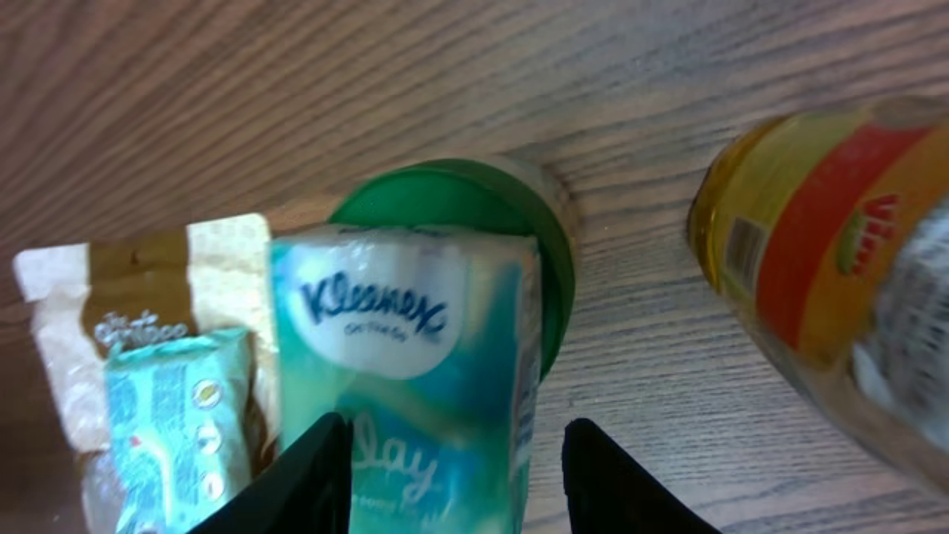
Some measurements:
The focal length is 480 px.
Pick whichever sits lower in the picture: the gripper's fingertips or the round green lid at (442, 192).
In the picture, the gripper's fingertips appear lower than the round green lid at (442, 192).

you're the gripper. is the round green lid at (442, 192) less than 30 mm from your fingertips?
No

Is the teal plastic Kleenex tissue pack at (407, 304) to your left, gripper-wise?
Yes

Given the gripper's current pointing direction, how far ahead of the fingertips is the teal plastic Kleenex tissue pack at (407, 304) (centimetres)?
Estimated 0.8 cm.

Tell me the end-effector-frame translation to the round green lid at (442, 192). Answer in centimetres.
Go 0.6 cm to the left, 4.1 cm up and 3.5 cm forward.

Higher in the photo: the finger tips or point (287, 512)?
The finger tips are higher in the photo.

